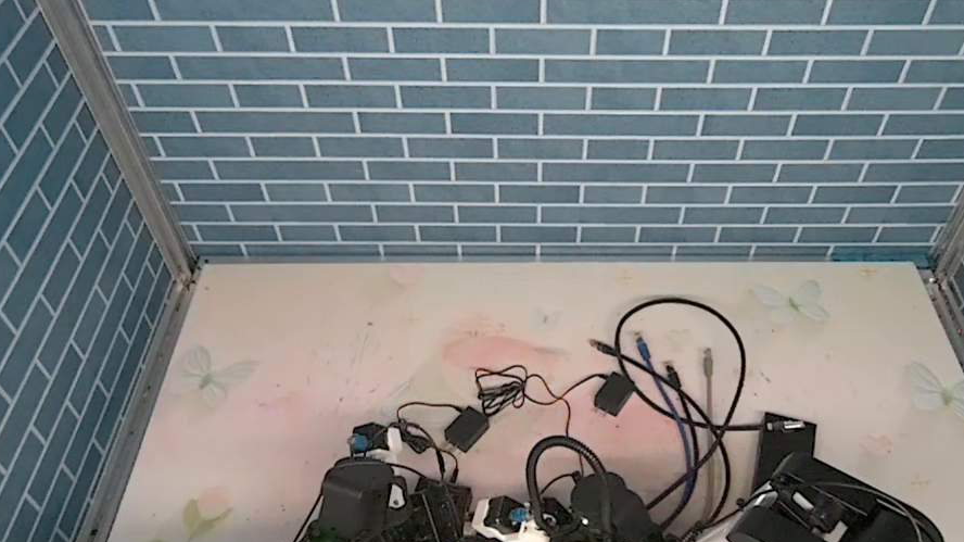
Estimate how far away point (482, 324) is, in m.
1.167
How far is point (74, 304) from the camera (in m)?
0.986
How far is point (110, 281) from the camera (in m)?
1.078
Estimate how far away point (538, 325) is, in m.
1.165
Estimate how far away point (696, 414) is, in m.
1.047
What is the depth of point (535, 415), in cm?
106.6
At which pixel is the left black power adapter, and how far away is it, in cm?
(470, 427), 103.0 cm
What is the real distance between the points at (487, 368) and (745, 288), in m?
0.419
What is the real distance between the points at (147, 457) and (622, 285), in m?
0.702
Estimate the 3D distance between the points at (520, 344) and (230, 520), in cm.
44.1
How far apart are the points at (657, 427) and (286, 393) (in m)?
0.503
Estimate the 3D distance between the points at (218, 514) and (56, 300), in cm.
32.0
